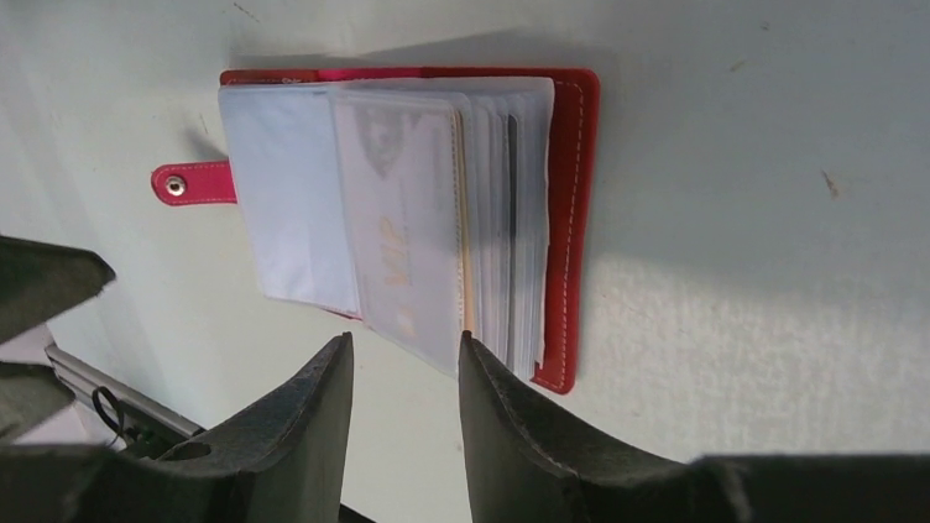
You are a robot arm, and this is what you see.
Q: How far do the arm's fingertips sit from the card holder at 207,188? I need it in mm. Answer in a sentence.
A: The card holder at 207,188 sits 162 mm from the gripper's fingertips.
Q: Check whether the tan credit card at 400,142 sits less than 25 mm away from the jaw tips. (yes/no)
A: no
